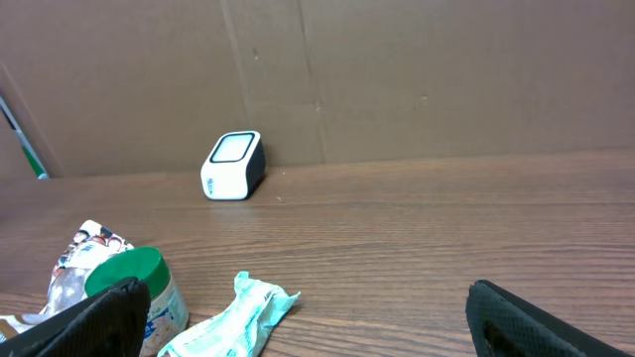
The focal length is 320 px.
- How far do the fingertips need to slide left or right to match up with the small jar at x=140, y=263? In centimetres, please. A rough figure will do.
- left 16 cm
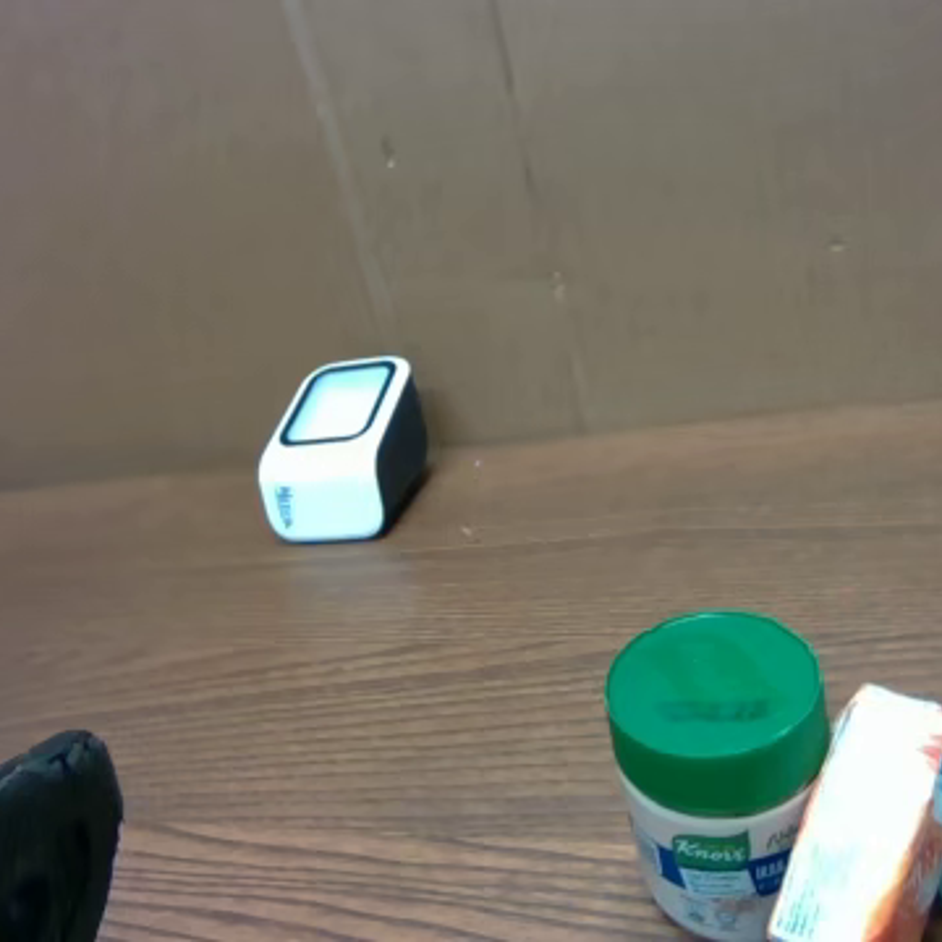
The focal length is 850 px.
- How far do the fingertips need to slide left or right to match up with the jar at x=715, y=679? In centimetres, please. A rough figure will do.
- right 5 cm
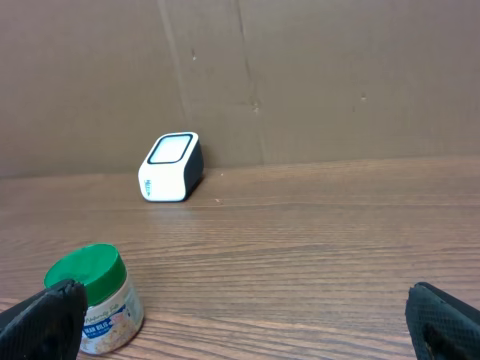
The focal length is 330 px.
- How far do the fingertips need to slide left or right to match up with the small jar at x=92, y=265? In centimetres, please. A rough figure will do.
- left 15 cm
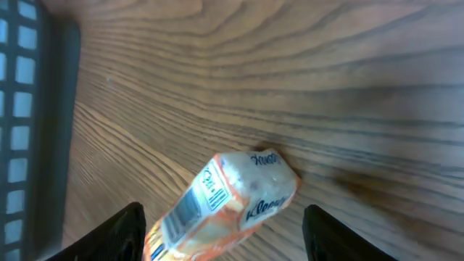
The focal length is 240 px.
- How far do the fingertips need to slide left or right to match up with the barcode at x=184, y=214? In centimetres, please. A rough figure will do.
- left 2 cm
